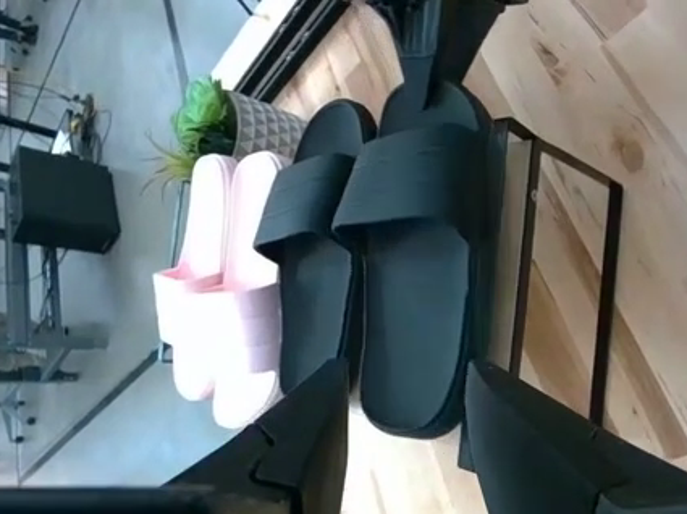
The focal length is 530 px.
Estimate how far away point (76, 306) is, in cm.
383.4
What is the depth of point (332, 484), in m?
0.082
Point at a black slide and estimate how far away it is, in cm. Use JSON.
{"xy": [421, 207], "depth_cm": 28.4}
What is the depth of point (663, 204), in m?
0.397
